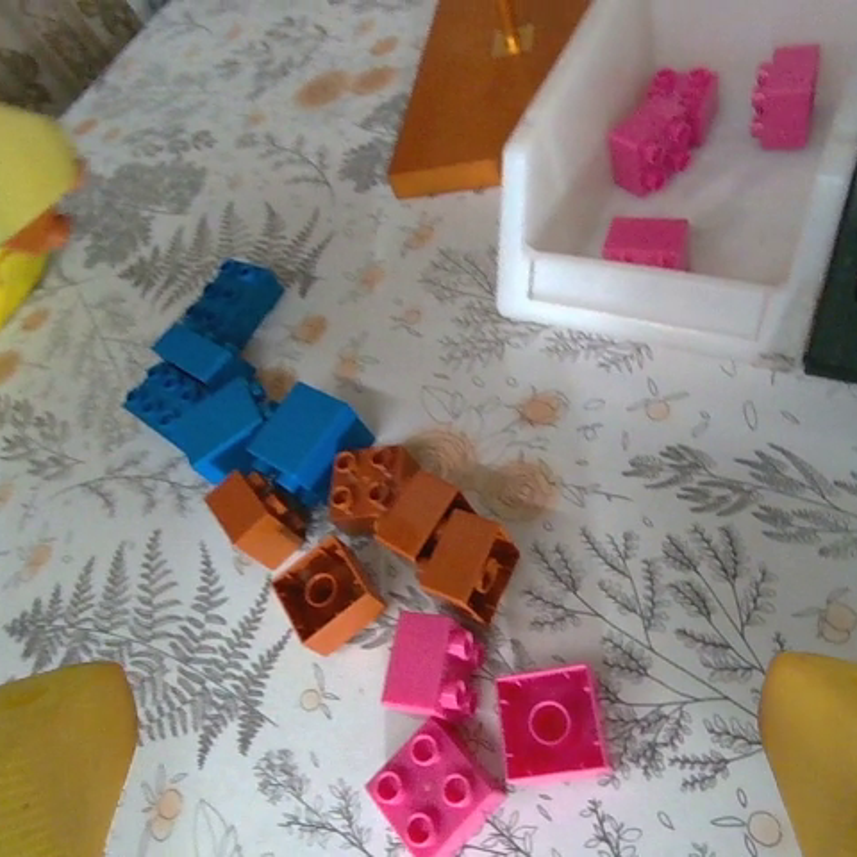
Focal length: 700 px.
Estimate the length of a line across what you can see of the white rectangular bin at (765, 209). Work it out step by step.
Real size ≈ 12.2 cm
Opposite edges: (520, 125), (849, 184)
Size in pixels = √((849 - 520)² + (184 - 125)²) = 334 px
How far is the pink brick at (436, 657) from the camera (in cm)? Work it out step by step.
Real size ≈ 3.1 cm
Opposite edges: (427, 714), (443, 617)
Size in pixels = √((443 - 427)² + (714 - 617)²) = 98 px
Depth = focal length · real size / size in pixels = 700 · 3.1 / 98 = 22.1 cm
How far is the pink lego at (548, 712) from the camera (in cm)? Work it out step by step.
Real size ≈ 3.2 cm
Opposite edges: (542, 672), (559, 779)
Size in pixels = √((559 - 542)² + (779 - 672)²) = 108 px
Depth = focal length · real size / size in pixels = 700 · 3.2 / 108 = 20.7 cm
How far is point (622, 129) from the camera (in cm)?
32.2
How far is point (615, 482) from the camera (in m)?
0.273
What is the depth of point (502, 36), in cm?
42.0
